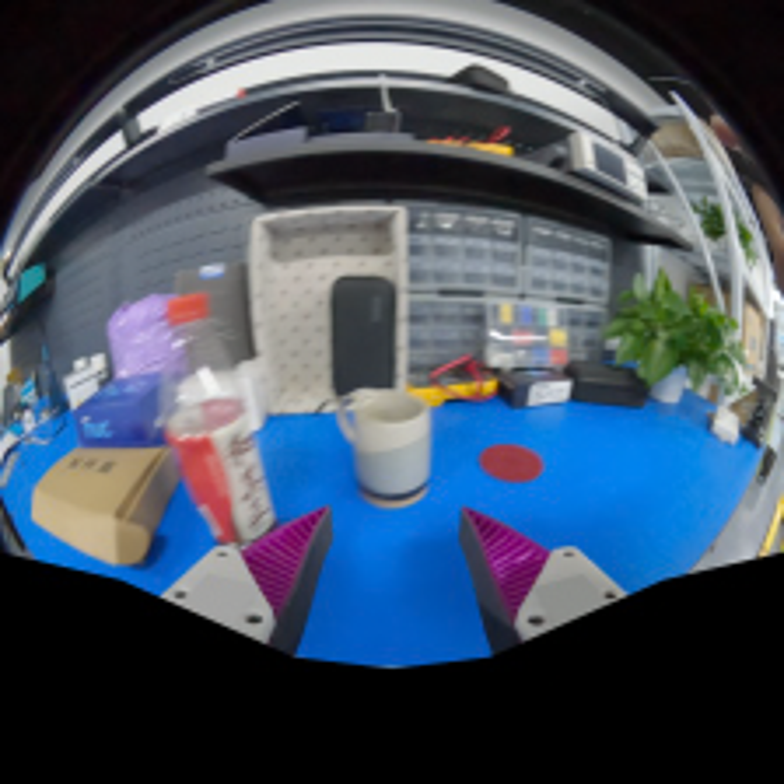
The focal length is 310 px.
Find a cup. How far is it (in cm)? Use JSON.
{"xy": [390, 446], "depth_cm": 28.4}
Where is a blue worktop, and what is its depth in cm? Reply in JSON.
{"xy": [614, 491], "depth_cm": 29.7}
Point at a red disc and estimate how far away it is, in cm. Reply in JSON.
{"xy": [512, 460], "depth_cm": 38.8}
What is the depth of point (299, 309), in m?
0.53
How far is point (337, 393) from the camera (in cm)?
52.7
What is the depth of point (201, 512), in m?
0.28
